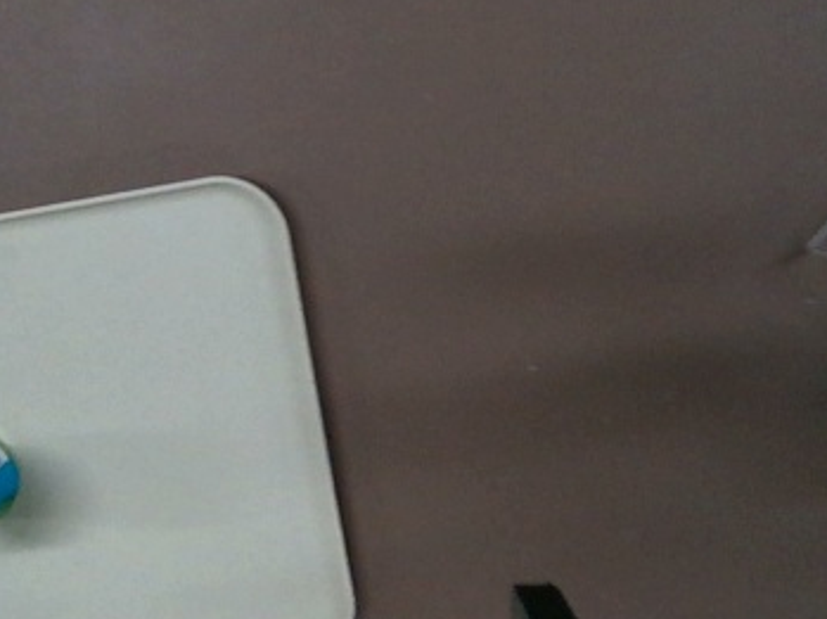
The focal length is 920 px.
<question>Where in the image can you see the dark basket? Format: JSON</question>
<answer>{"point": null}</answer>
